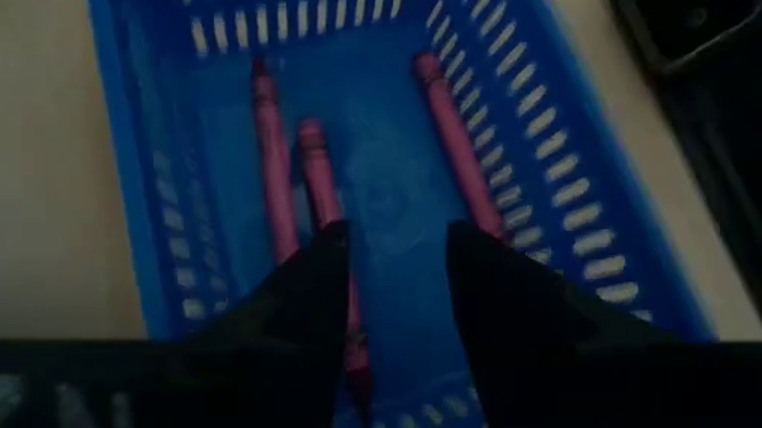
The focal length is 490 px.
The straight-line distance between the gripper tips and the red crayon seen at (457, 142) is 6.6 cm.
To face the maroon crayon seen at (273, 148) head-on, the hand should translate 3.9 cm to the left and 0.6 cm up.
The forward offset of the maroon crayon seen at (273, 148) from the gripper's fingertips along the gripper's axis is 5.2 cm.
